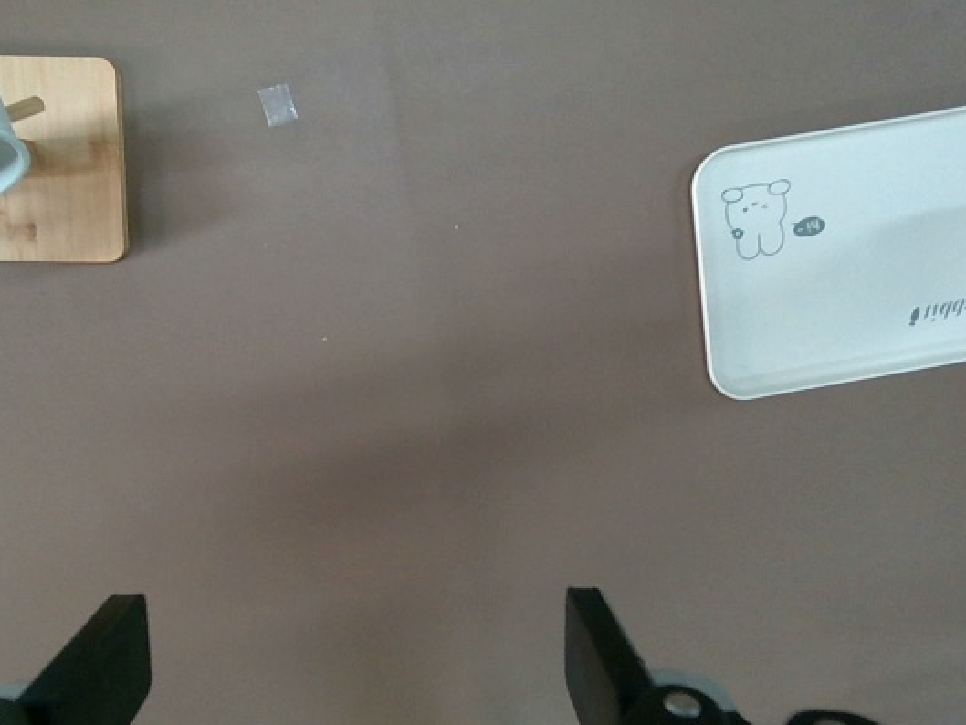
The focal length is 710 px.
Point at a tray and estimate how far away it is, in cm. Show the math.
Location: (840, 238)
Edge pixels: (827, 130), (869, 376)
Size in the image = sqrt((869 - 827)^2 + (376 - 130)^2) = 250 px
Actual size ≈ 22.1 cm
Distance from the camera = focal length * actual size / size in the image = 710 * 22.1 / 250 = 62.8 cm
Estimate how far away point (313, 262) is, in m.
0.59
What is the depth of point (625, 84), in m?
0.58
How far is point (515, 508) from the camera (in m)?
0.64
